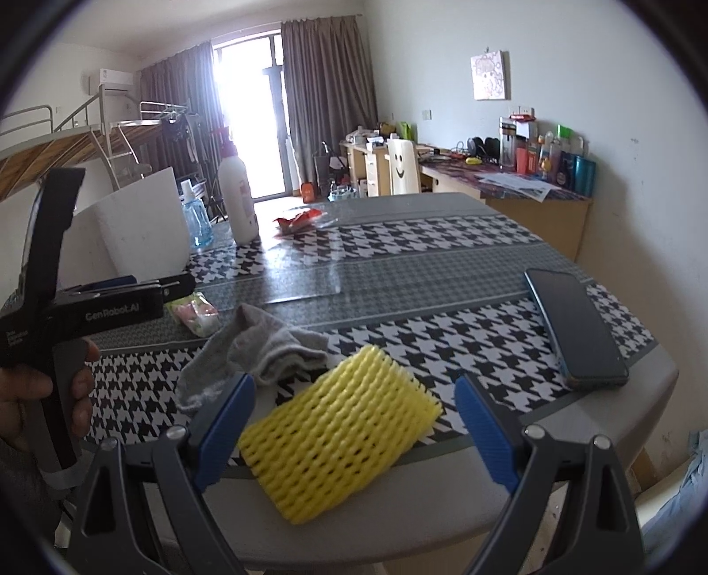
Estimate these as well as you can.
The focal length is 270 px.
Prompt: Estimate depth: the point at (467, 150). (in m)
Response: ~1.232 m

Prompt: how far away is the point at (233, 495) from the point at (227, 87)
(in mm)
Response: ~4258 mm

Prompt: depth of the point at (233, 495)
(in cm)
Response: ~11.6 cm

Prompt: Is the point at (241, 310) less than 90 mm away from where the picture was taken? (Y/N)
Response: N

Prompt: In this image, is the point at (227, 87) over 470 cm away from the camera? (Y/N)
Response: N

